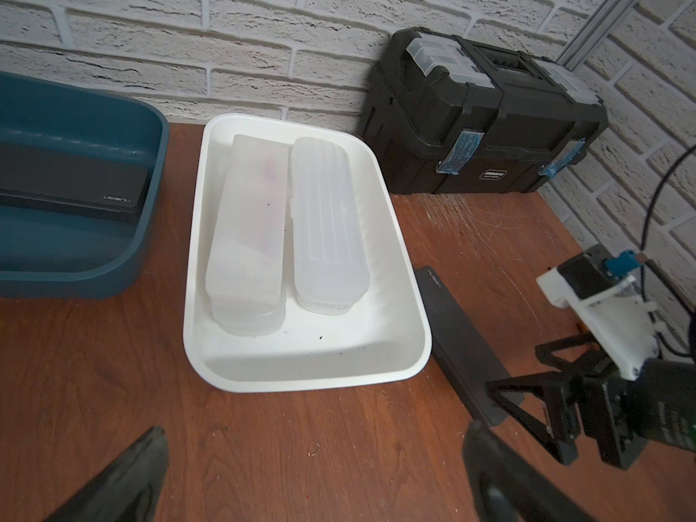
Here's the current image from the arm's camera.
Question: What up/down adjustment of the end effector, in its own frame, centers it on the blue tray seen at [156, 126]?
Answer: Up 6.0 centimetres

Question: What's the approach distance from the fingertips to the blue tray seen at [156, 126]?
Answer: Approx. 35.3 centimetres

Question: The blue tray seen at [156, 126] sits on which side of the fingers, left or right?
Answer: Left

